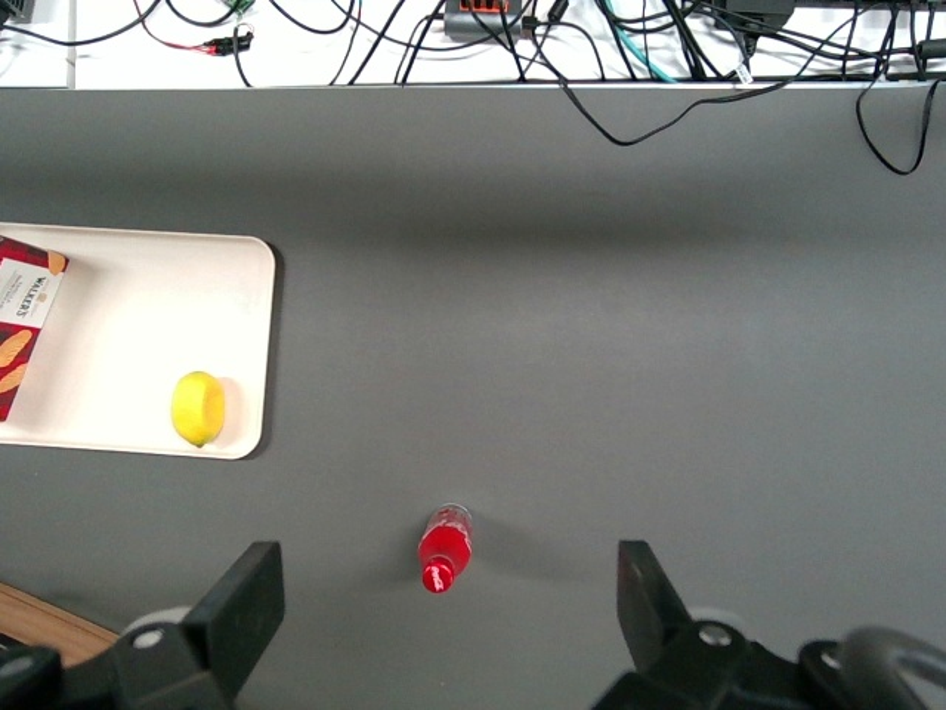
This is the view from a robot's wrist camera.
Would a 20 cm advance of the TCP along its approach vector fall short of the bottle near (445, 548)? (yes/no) yes
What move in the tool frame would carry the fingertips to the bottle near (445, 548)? left 2.5 cm; down 18.0 cm; forward 37.0 cm
